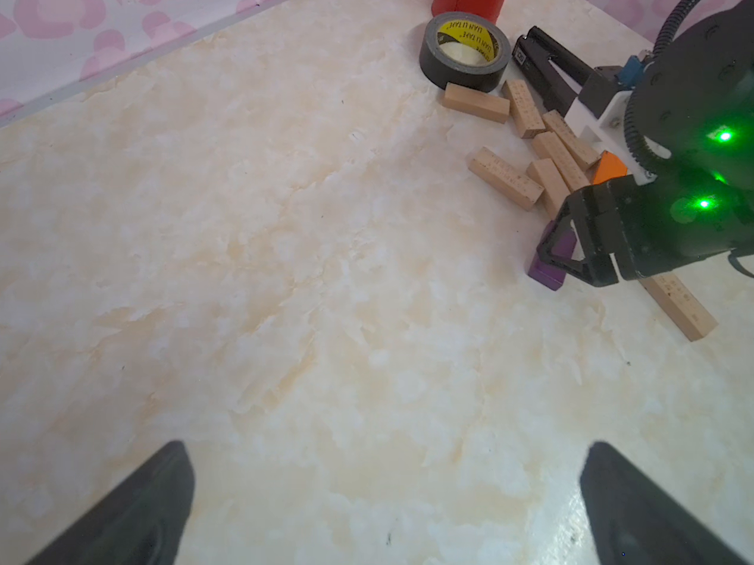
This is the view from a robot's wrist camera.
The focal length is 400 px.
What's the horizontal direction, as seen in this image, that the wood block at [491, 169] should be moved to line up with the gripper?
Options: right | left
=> left
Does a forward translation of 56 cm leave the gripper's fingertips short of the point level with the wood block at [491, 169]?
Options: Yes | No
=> No
